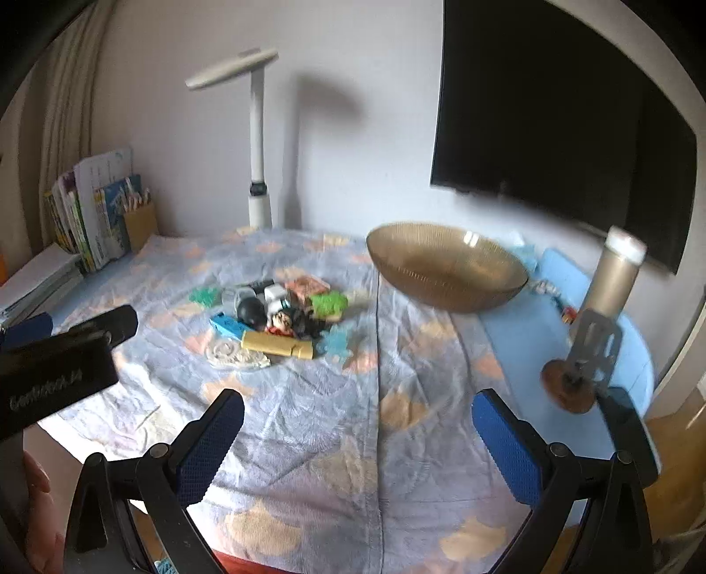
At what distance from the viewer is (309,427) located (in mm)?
222

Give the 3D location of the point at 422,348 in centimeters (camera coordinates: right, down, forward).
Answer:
(7.9, 4.2, 31.6)

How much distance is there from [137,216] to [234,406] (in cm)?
71.0

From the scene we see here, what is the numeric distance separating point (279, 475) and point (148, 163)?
0.80 metres

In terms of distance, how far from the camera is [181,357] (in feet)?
0.91

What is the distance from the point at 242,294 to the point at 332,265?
0.628ft

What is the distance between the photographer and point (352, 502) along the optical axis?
16.7cm

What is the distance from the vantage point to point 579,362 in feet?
0.73

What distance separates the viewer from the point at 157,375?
247 millimetres

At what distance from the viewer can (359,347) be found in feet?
1.03

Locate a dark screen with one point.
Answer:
(552, 115)

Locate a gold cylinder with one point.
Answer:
(613, 278)

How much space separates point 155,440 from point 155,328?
19.0cm

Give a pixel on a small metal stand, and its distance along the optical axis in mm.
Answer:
(583, 367), 223 mm

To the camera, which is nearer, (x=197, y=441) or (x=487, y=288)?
(x=197, y=441)

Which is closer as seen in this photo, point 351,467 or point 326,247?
point 351,467

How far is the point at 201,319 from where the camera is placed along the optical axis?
13.32 inches

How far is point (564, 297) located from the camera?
0.45 m

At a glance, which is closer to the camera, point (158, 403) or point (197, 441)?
point (197, 441)

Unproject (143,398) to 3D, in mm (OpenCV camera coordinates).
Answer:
(-232, 92, 219)

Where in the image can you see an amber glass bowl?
(446, 265)
